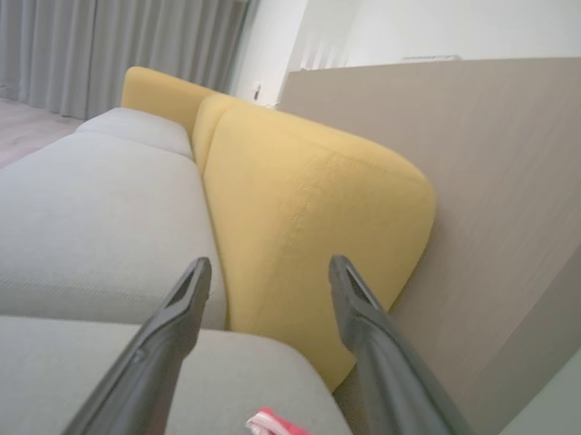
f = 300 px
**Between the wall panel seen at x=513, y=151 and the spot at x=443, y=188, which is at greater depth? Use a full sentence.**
Measured from the camera, the farther of the wall panel seen at x=513, y=151 and the spot at x=443, y=188 is the spot at x=443, y=188.

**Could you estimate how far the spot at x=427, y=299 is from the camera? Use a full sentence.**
The distance between the lens and the spot at x=427, y=299 is 58.2cm.

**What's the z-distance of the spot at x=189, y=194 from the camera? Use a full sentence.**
Relative to the camera, the spot at x=189, y=194 sits at a depth of 94.3cm.

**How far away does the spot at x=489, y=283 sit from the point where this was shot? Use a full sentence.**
From the viewpoint of this photo, the spot at x=489, y=283 is 50.0cm away.

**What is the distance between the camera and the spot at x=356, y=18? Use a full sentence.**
The estimated depth of the spot at x=356, y=18 from the camera is 160.0cm.

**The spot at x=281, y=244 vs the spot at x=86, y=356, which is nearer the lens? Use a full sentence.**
Of the spot at x=281, y=244 and the spot at x=86, y=356, nearest the camera position is the spot at x=86, y=356.

